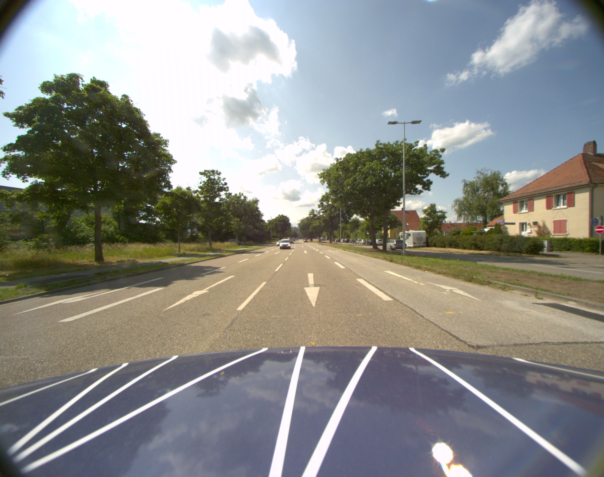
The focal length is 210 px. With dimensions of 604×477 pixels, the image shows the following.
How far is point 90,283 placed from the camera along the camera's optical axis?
863 cm

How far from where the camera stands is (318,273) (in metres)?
10.5

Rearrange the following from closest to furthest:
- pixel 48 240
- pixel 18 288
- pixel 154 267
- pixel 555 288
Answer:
1. pixel 555 288
2. pixel 18 288
3. pixel 154 267
4. pixel 48 240

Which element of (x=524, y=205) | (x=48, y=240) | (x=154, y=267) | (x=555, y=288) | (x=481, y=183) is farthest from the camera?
(x=481, y=183)

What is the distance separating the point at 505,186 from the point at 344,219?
102 ft

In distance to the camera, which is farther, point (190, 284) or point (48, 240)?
point (48, 240)

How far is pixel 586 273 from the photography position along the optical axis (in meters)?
9.72

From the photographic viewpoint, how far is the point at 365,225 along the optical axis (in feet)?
211

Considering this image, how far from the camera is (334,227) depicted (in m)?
54.0

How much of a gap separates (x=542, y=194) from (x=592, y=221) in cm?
803

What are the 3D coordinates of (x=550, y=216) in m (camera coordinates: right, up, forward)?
(26.49, 2.56, 22.67)

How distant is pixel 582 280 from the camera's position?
8.07 m

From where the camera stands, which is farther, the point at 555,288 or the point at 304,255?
the point at 304,255

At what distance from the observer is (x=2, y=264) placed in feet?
38.6

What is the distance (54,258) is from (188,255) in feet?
30.2

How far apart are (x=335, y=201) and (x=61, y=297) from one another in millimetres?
22705

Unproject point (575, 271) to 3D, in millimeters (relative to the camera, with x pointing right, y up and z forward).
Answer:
(13214, -1496, 10278)

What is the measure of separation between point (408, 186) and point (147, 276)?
19369 millimetres

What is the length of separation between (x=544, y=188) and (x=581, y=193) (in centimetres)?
358

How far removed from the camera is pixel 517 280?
7.29 m

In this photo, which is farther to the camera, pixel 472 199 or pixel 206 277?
pixel 472 199

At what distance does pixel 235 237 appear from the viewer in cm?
5938

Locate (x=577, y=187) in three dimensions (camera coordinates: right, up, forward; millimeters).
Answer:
(26075, 5037, 20190)
